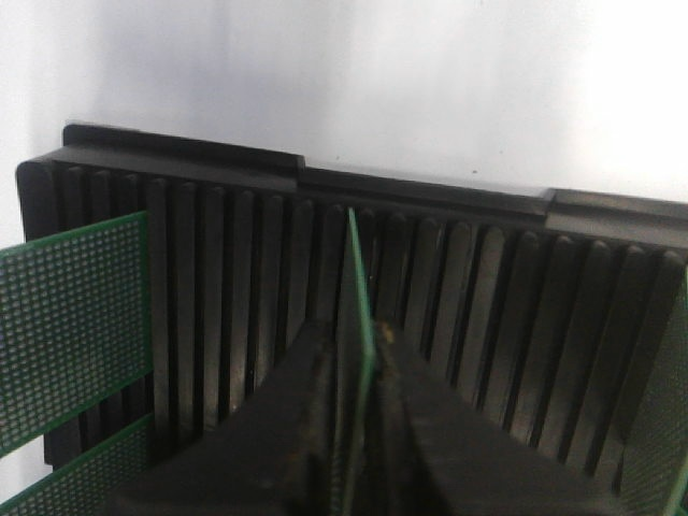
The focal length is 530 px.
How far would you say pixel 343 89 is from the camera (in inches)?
7.25

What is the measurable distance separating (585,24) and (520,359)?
10.7 centimetres

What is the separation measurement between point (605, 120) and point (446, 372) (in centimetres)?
9.6

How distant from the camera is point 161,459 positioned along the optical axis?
193mm

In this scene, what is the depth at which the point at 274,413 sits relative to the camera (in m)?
0.078

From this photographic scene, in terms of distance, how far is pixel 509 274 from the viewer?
0.513 feet

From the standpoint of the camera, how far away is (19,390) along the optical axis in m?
0.146

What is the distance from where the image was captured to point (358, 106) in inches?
7.27

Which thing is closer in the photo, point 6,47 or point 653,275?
point 653,275

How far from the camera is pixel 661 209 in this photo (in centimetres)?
17.2

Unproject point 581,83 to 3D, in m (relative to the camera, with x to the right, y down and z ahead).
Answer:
(0.076, -0.049, 0.171)

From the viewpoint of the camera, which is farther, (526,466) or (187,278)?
(187,278)

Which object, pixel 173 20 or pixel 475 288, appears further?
pixel 173 20

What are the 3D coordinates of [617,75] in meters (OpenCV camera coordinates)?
(0.087, -0.050, 0.169)

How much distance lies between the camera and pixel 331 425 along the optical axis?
0.092 metres

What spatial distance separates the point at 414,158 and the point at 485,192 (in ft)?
0.089

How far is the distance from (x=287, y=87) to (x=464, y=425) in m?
0.143

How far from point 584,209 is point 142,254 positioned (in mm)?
144

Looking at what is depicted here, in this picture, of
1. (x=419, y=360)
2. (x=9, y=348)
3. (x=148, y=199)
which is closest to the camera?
(x=419, y=360)

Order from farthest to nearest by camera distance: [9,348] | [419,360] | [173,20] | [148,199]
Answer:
1. [173,20]
2. [148,199]
3. [9,348]
4. [419,360]

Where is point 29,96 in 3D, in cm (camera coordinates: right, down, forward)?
(-12.1, -5.3, 20.4)

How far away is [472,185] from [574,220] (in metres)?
0.037

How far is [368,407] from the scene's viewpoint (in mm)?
92
